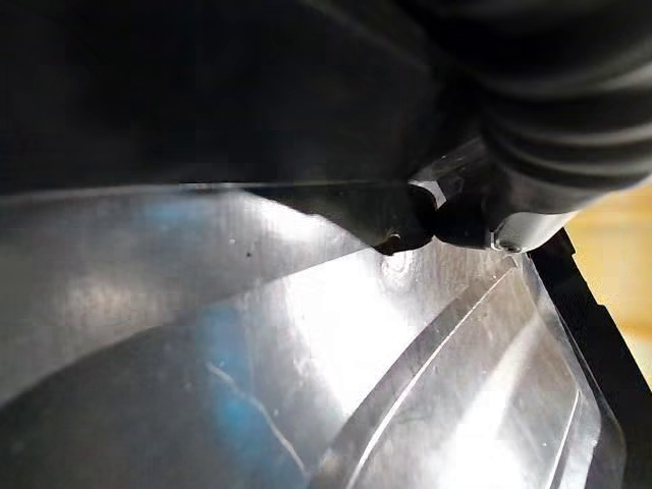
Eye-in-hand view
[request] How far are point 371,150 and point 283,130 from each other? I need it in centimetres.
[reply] 3.1 centimeters.
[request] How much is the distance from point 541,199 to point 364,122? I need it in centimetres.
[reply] 4.5 centimeters.
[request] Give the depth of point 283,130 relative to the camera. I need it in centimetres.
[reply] 7.3 centimeters.
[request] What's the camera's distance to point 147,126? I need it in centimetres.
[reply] 5.0 centimeters.
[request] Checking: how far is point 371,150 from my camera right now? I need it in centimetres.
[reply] 9.3 centimeters.
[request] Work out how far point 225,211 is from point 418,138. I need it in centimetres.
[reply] 6.0 centimeters.
